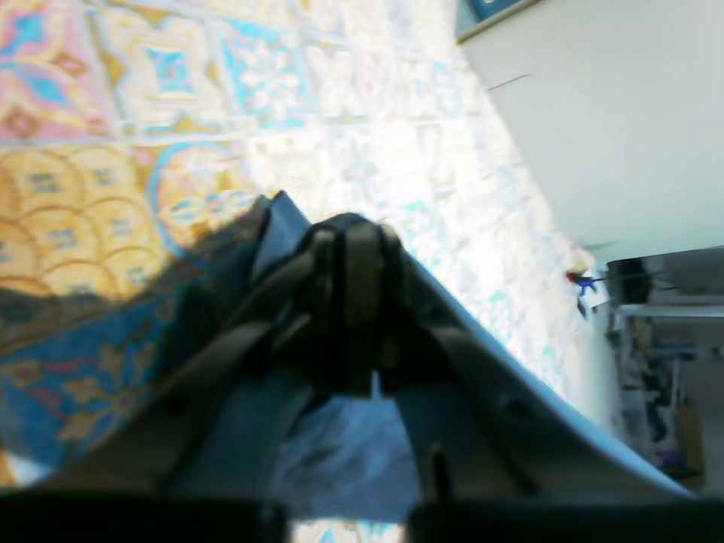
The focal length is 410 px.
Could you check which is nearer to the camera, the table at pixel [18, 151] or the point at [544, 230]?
table at pixel [18, 151]
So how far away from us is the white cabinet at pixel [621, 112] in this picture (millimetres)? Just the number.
728
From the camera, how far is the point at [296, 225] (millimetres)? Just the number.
317
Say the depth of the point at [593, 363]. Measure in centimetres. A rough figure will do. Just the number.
111
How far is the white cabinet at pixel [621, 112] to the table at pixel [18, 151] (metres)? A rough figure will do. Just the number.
0.85
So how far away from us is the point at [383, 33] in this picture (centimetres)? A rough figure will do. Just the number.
48
